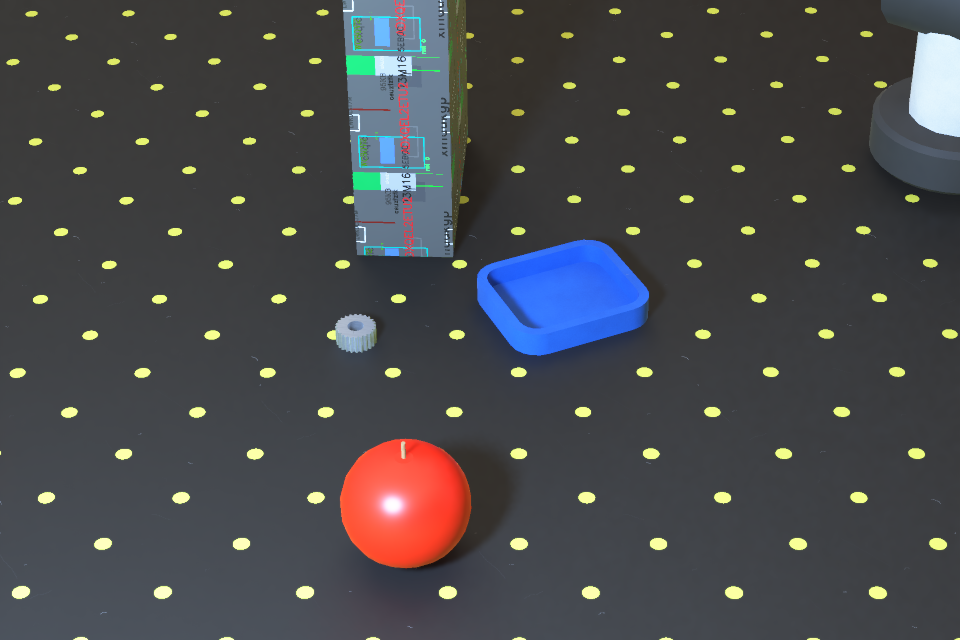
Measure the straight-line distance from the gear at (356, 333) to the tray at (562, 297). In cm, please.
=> 14 centimeters
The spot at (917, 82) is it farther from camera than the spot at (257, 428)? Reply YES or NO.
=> YES
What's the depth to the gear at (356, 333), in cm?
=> 133 centimeters
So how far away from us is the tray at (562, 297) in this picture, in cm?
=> 137 centimeters
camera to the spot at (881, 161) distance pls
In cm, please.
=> 149 centimeters
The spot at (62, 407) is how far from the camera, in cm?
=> 129 centimeters
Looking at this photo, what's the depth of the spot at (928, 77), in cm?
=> 146 centimeters
